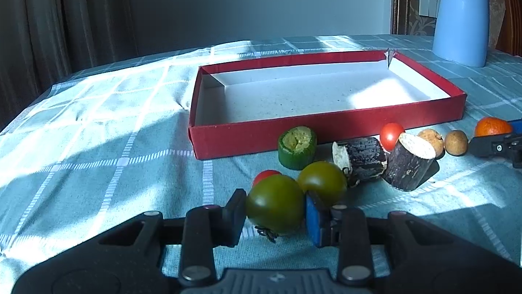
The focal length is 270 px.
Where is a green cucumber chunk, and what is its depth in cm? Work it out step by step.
Pixel: (297, 147)
Edges: (297, 126), (297, 170)
Size in the image = 170 − 126 = 44 px
Real size ≈ 3.6 cm
Distance from the camera = focal length × real size ÷ size in the image = 270 × 3.6 ÷ 44 = 22.1 cm
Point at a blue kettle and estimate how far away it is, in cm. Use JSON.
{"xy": [461, 18], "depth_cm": 47.9}
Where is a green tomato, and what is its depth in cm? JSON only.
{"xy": [275, 208], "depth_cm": 13.7}
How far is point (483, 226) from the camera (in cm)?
14.0
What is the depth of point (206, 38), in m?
1.194
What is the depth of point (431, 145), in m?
0.195
